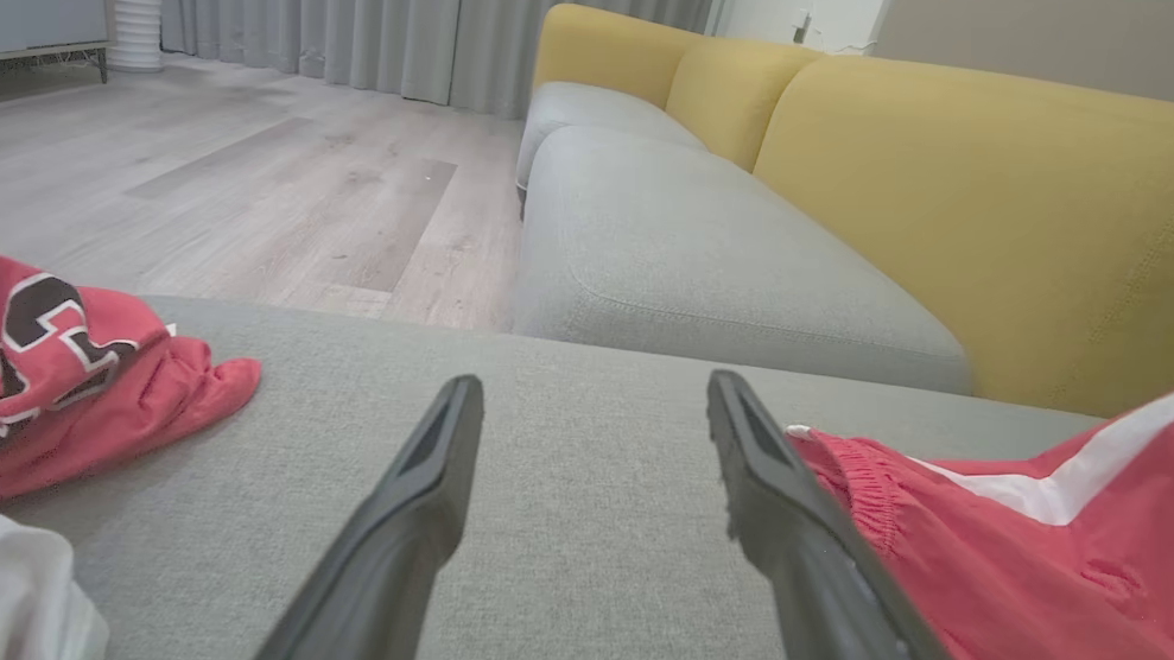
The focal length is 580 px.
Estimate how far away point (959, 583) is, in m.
0.25
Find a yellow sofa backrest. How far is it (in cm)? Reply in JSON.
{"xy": [1110, 228], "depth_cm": 64.3}
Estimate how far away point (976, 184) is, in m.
0.84
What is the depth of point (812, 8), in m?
2.11
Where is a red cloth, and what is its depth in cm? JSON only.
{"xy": [18, 379], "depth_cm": 21.2}
